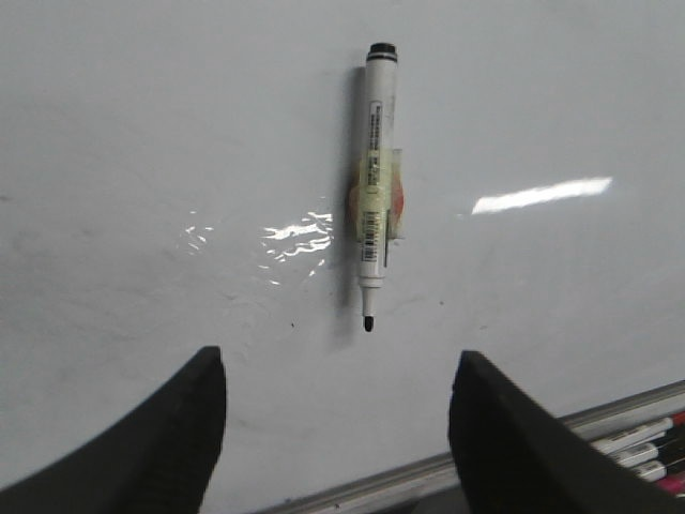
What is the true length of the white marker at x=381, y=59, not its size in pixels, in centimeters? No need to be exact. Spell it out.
fourteen centimetres
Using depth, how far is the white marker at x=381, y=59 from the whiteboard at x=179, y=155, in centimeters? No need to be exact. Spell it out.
ten centimetres
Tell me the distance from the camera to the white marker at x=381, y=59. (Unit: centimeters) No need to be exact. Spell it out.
twenty-five centimetres
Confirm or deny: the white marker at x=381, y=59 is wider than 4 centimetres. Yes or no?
no
